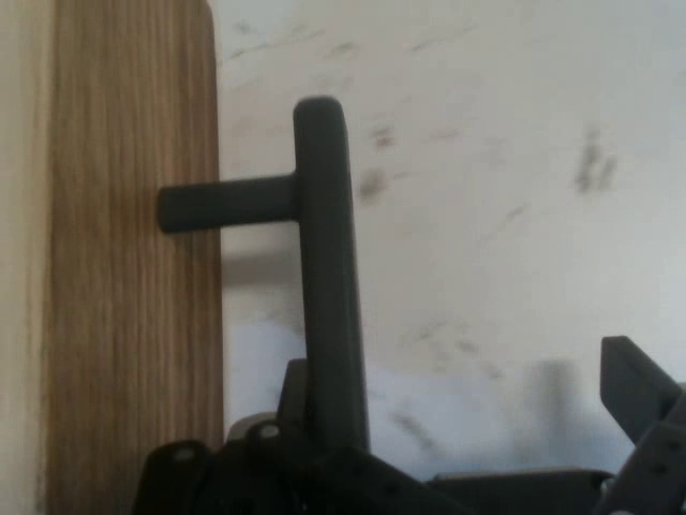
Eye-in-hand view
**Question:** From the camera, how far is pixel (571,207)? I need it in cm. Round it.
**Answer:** approximately 23 cm

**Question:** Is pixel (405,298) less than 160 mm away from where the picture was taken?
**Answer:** no

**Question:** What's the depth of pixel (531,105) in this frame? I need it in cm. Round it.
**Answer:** approximately 24 cm

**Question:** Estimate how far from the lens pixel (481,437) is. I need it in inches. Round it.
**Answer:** approximately 9 in

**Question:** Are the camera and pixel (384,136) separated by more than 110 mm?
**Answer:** yes

